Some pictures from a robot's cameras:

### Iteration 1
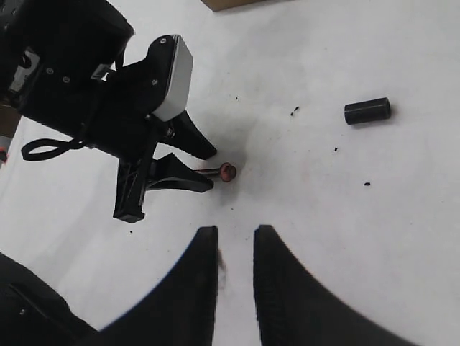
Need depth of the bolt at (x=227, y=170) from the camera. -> 36.8 cm
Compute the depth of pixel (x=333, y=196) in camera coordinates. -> 30.9 cm
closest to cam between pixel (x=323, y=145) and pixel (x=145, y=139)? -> pixel (x=145, y=139)

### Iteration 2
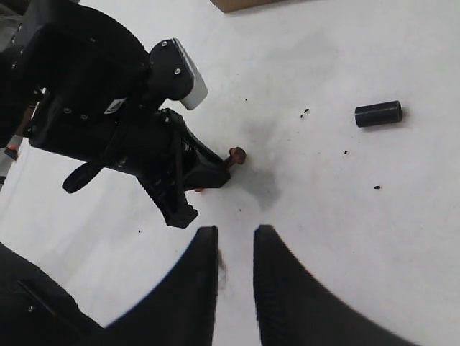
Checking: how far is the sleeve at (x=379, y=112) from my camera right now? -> 29.5 cm
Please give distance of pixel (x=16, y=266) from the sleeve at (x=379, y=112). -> 59.0 cm
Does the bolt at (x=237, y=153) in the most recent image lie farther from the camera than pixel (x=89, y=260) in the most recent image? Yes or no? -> no
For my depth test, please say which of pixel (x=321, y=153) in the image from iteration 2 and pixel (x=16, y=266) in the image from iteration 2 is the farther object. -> pixel (x=16, y=266) in the image from iteration 2

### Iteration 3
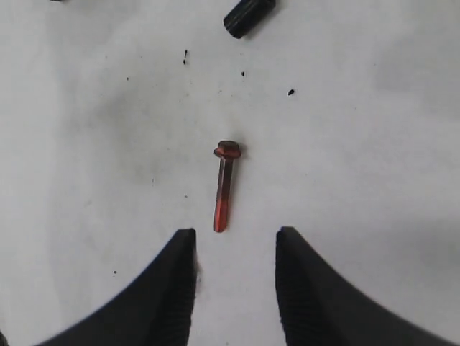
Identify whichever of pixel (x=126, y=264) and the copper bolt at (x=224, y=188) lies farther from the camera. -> pixel (x=126, y=264)

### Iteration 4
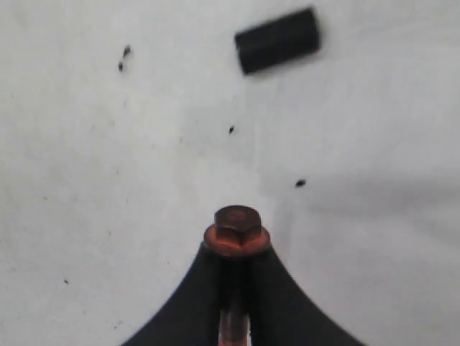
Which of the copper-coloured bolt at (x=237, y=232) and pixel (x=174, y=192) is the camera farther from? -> pixel (x=174, y=192)
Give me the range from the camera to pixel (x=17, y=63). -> 15.8 cm
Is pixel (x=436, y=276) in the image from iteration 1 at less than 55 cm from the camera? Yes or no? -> yes
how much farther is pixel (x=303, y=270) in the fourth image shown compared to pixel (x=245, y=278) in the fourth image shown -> 6.7 cm
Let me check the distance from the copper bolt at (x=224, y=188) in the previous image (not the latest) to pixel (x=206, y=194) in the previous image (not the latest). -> 2.7 cm
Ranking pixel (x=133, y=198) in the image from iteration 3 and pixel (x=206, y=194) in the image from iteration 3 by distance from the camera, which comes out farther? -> pixel (x=133, y=198) in the image from iteration 3
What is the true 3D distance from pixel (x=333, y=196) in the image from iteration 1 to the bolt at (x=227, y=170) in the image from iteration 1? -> 11.2 cm
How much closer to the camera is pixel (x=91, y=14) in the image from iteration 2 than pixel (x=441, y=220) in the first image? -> 4.1 cm
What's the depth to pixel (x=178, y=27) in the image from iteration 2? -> 52.9 cm
